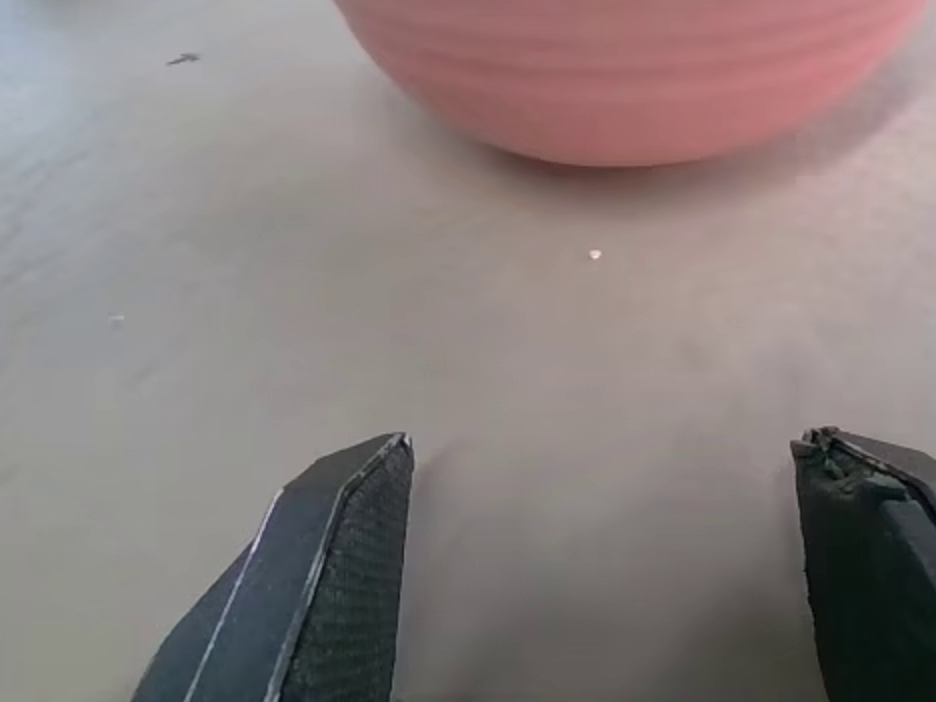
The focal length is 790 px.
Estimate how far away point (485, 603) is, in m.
0.10
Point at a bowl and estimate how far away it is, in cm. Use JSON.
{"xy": [573, 41], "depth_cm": 12.0}
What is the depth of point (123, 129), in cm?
19.1
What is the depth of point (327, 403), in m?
0.12
